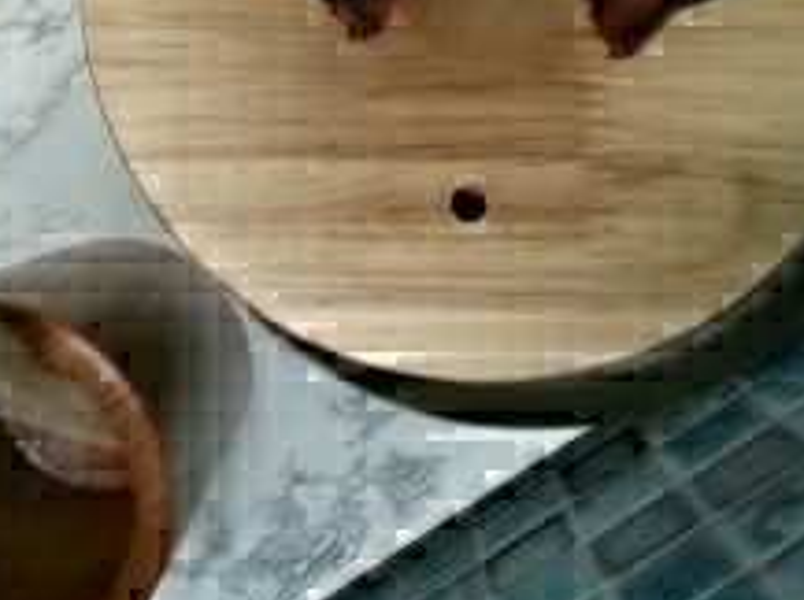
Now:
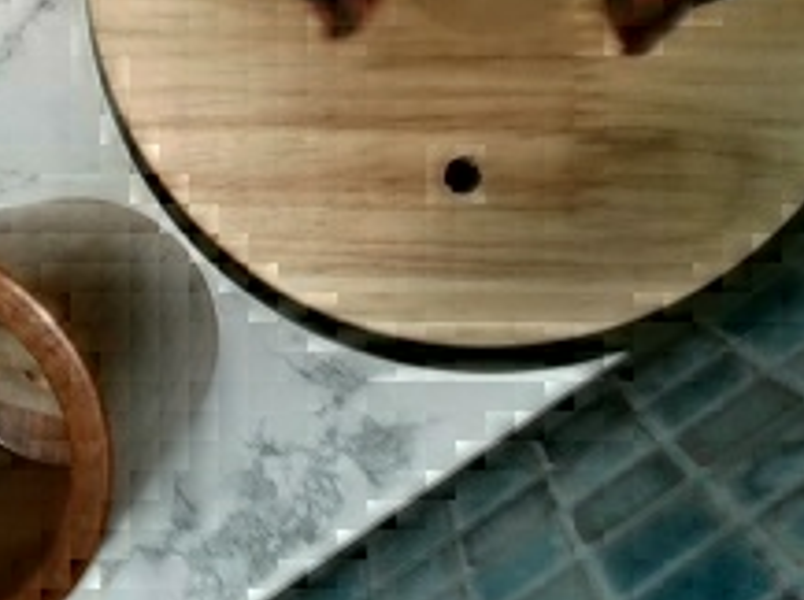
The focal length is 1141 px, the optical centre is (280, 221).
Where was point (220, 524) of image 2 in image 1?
[251, 547]
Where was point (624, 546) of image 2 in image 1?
[644, 580]
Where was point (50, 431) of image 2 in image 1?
[93, 459]
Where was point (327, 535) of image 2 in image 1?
[355, 561]
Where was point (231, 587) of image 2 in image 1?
out of view
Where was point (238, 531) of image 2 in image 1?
[268, 555]
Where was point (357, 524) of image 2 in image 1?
[384, 552]
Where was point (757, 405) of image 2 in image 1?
[770, 452]
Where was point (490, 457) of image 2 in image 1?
[520, 486]
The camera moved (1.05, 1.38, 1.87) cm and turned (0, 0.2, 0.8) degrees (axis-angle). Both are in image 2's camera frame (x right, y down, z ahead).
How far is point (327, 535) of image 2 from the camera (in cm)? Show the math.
In image 1: (355, 561)
Lens distortion: small
Without the rotation = (355, 561) rotated by (0, -0.2, -0.8) degrees = (356, 560)
Parallax in x = 356 - 327 = 29 px
Pixels from centre = 356 - 280 = 76 px
Depth = (focal length · move right - pixels from centre · move ahead) / parallax = (1141 · 1.05 - 76 · 1.87) / 29 = (1198.05 - 142.12) / 29 = 1055.93 / 29 = 36.4 cm
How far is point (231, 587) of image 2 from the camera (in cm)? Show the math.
In image 1: out of view, so can't triangulate
Depth ≈ 37.8 cm
